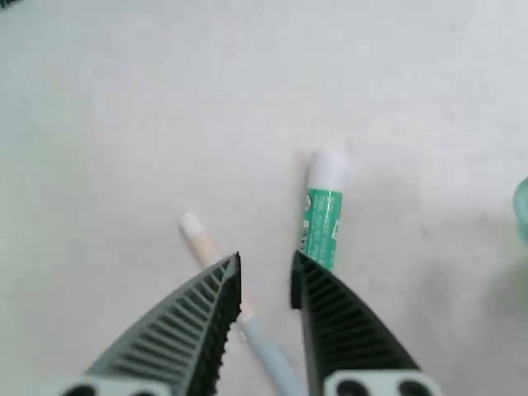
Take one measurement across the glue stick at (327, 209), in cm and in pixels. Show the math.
Actual size ≈ 1.9 cm
Opposite edges: (304, 206), (340, 211)
Apparent size = sqrt((340 - 304)^2 + (211 - 206)^2) = 36 px
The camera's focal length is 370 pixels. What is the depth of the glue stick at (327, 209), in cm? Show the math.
Depth = focal length * actual size / apparent size = 370 * 1.9 / 36 = 19.5 cm
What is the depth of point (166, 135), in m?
0.24
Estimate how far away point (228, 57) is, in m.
0.23
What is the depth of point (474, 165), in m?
0.19
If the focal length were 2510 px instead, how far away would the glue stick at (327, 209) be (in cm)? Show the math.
Depth = focal length * actual size / apparent size = 2510 * 1.9 / 36 = 132.5 cm
